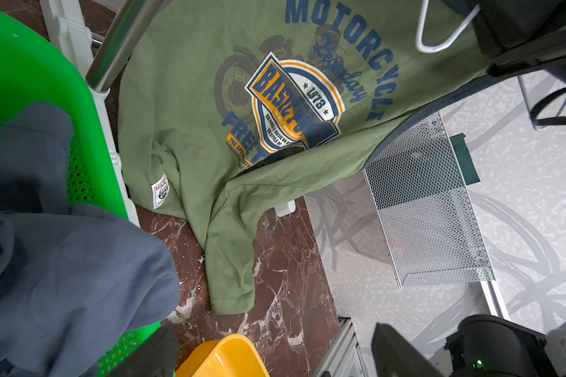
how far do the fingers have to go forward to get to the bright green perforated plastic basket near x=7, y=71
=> 0.168 m along the approach axis.
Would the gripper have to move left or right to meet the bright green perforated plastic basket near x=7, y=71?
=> Left, as far as I can tell.
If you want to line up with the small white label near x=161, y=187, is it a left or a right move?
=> Left, no doubt.
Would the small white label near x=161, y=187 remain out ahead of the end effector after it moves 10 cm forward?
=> yes
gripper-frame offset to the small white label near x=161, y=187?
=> Shift 0.155 m left, 0.035 m down and 0.234 m forward.
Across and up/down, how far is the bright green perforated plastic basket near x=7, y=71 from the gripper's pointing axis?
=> It's 0.232 m left and 0.095 m up.
